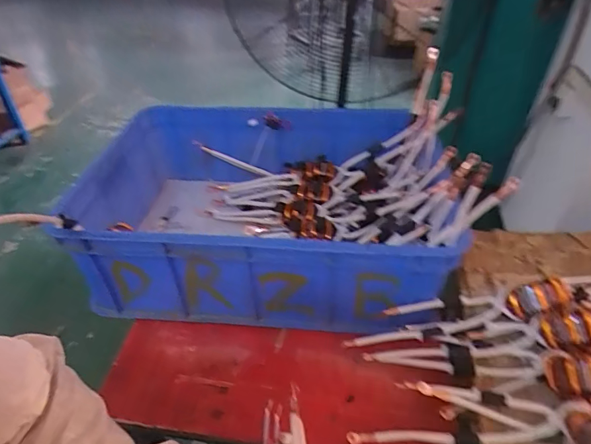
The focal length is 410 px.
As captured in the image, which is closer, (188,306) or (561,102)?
(188,306)

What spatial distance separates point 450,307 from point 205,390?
391mm

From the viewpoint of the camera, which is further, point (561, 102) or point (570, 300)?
point (561, 102)

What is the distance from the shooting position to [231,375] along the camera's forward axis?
0.613 meters

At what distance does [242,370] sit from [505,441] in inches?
14.07

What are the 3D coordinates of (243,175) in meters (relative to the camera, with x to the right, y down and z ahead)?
(-0.118, -0.105, 0.912)

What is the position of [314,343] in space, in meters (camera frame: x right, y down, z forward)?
(0.030, 0.191, 0.645)

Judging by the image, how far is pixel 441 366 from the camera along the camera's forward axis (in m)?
0.582

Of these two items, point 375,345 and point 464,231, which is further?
point 375,345

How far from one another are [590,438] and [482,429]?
0.361 feet

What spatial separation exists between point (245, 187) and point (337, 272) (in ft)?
1.234

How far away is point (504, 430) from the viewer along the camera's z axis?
50.4 centimetres

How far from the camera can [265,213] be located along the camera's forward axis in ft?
2.667

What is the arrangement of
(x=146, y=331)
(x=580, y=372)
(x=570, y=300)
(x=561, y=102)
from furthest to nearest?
(x=561, y=102)
(x=146, y=331)
(x=570, y=300)
(x=580, y=372)

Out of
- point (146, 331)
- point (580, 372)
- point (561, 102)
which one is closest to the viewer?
point (580, 372)

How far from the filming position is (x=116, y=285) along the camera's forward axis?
0.652 metres

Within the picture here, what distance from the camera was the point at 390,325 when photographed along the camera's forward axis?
2.137ft

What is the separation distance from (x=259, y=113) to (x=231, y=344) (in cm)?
45.6

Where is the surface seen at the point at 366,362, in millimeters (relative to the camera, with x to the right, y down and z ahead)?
(106, 209, 609)

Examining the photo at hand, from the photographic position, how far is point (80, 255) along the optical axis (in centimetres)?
61.7

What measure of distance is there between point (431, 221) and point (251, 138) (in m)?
0.413

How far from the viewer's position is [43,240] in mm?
1984

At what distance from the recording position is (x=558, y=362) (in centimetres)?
52.8
